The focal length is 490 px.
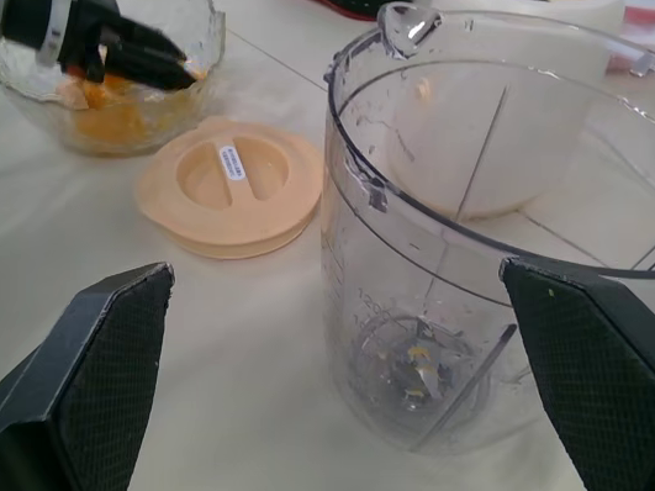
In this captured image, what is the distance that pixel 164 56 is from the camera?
0.350m

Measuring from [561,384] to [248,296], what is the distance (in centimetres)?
22.9

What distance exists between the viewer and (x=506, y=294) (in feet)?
0.382

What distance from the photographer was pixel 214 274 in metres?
0.301

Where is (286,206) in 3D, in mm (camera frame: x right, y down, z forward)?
(-28, -27, 334)

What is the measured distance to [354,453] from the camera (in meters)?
0.239

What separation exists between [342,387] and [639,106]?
18.4 cm

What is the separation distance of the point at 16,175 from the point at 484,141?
33.2 centimetres

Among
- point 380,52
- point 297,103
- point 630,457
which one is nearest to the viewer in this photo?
point 630,457

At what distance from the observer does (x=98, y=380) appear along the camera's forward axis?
64 mm

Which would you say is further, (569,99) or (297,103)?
(297,103)

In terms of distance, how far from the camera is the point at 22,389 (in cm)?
5.7

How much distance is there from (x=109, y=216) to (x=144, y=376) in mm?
276

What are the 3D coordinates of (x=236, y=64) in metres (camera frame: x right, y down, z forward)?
(-0.091, -0.181, 0.470)

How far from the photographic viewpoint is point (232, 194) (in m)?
0.328

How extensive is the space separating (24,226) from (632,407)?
356 millimetres

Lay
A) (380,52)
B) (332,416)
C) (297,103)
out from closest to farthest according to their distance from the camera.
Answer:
1. (380,52)
2. (332,416)
3. (297,103)

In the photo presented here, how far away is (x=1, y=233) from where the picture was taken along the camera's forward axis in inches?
12.25

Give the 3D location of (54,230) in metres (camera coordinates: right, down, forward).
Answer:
(-0.187, -0.011, 0.316)

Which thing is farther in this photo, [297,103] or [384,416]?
[297,103]

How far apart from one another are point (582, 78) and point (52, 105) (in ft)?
1.108

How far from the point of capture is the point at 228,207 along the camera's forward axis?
32.5 cm

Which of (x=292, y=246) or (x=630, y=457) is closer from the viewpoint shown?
(x=630, y=457)
